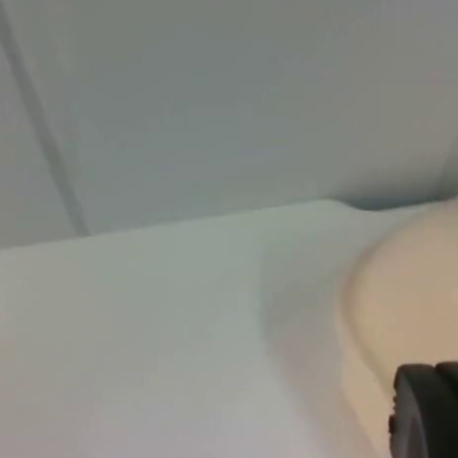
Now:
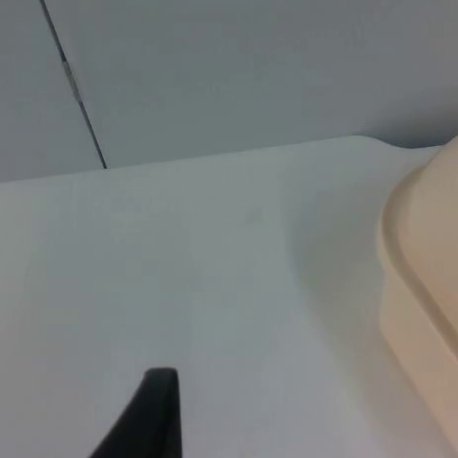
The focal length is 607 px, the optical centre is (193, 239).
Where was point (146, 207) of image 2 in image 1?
[124, 274]
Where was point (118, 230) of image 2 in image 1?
[97, 298]
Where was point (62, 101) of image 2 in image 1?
[42, 179]
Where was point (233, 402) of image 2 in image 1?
out of view
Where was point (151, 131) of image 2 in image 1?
[128, 202]
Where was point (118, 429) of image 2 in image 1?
on the gripper
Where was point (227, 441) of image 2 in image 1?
out of view
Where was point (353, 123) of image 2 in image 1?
[318, 191]
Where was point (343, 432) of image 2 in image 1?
out of view
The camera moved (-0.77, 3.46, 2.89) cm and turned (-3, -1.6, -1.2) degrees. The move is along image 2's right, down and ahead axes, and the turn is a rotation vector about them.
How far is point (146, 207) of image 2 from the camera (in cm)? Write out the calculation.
Match in image 1: (124, 274)
Lens distortion: small
With the camera's turn undone = (124, 274) rotated by (3, 1.6, 1.2) degrees = (141, 241)
Parallax in y = 241 - 207 = 34 px
Pixels from centre = 241 - 239 = 2 px
Depth = (focal length × move down - pixels from centre × move ahead) / parallax = (607 × 3.46 - 2 × 2.89) / 34 = (2100.22 - 5.78) / 34 = 2094.44 / 34 = 61.6 cm
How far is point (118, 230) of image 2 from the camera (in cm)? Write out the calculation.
Match in image 1: (97, 298)
Lens distortion: small
With the camera's turn undone = (97, 298) rotated by (3, 1.6, 1.2) degrees = (114, 264)
Parallax in y = 264 - 230 = 34 px
Pixels from centre = 264 - 239 = 25 px
Depth = (focal length × move down - pixels from centre × move ahead) / parallax = (607 × 3.46 - 25 × 2.89) / 34 = (2100.22 - 72.25) / 34 = 2027.97 / 34 = 59.6 cm
